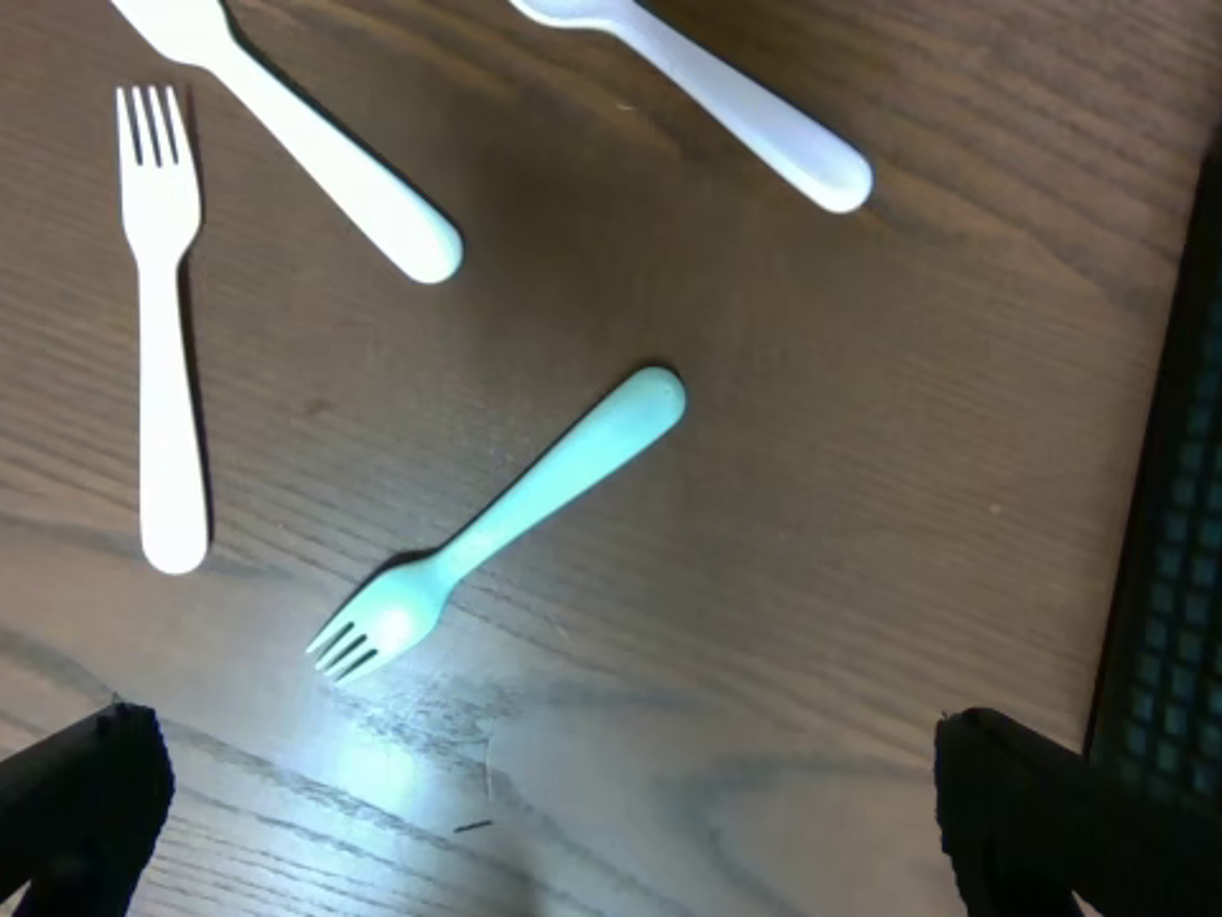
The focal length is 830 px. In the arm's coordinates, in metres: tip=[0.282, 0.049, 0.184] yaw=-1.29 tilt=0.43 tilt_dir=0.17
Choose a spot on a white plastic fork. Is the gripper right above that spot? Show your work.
White plastic fork: pixel (390, 615)
Spot straight below the gripper: (510, 542)
Gap right in the image ≈ -0.040 m
Gap up in the image ≈ -0.024 m
Image right, in the arm's axes = (cos(yaw), sin(yaw)) = (cos(-1.29), sin(-1.29)) = (0.277, -0.961)
Image up, in the arm's axes = (-sin(yaw), cos(yaw)) = (0.961, 0.277)
Move = gap right · image right + gap up · image up = -0.040 · (0.277, -0.961) + (-0.024) · (0.961, 0.277) = (-0.034, 0.032) m
Goal = tip + move = (0.282, 0.049) + (-0.034, 0.032) = (0.248, 0.081) m
Length of the move = √((-0.034)² + 0.032²) = 0.047 m
Lined up (within 0.02 m)? 0.047 ≥ 0.02, so no
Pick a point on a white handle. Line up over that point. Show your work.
White handle: pixel (627, 421)
Spot straight below the gripper: (510, 542)
Gap right in the image ≈ 0.040 m
Gap up in the image ≈ 0.042 m
Image right, in the arm's axes = (cos(yaw), sin(yaw)) = (cos(-1.29), sin(-1.29)) = (0.277, -0.961)
Image up, in the arm's axes = (-sin(yaw), cos(yaw)) = (0.961, 0.277)
Move = gap right · image right + gap up · image up = 0.040 · (0.277, -0.961) + 0.042 · (0.961, 0.277) = (0.051, -0.027) m
Goal = tip + move = (0.282, 0.049) + (0.051, -0.027) = (0.333, 0.022) m
Length of the move = √(0.051² + (-0.027)²) = 0.058 m
Lined up before the move (within 0.02 m)? 0.058 ≥ 0.02, so no
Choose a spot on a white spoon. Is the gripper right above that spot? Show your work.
White spoon: pixel (793, 141)
Spot straight below the gripper: (510, 542)
Gap right in the image ≈ 0.096 m
Gap up in the image ≈ 0.139 m
Image right, in the arm's axes = (cos(yaw), sin(yaw)) = (cos(-1.29), sin(-1.29)) = (0.277, -0.961)
Image up, in the arm's axes = (-sin(yaw), cos(yaw)) = (0.961, 0.277)
Move = gap right · image right + gap up · image up = 0.096 · (0.277, -0.961) + 0.139 · (0.961, 0.277) = (0.160, -0.054) m
Goal = tip + move = (0.282, 0.049) + (0.160, -0.054) = (0.442, -0.005) m
Length of the move = √(0.160² + (-0.054)²) = 0.169 m
Lined up (within 0.02 m)? 0.169 ≥ 0.02, so no
